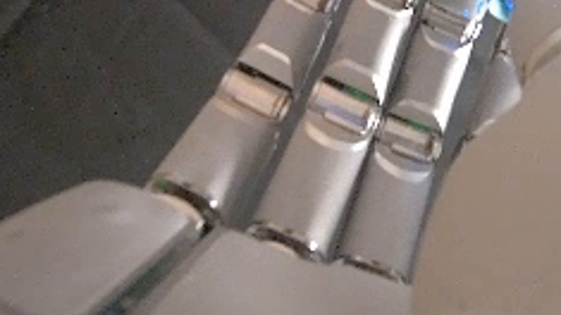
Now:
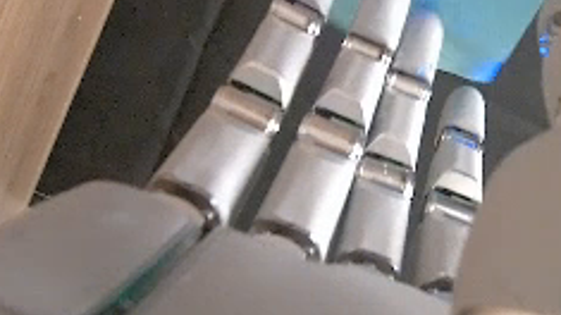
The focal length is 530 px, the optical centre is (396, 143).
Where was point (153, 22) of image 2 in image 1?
out of view
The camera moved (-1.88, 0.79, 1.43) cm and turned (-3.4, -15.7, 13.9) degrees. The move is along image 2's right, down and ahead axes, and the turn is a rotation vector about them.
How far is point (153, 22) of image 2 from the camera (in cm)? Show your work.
In image 1: out of view, so can't triangulate
Depth ≈ 58.9 cm
